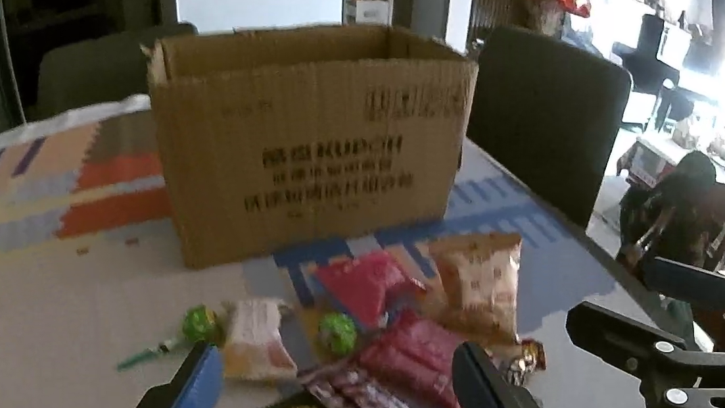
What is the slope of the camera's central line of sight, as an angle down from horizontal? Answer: 34°.
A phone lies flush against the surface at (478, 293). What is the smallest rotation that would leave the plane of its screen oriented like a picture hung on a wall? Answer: 60°.
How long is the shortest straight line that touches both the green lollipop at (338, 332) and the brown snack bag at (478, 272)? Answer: 5.5cm.
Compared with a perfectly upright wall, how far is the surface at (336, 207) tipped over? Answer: 3°.
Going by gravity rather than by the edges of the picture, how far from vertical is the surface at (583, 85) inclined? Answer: 26°.
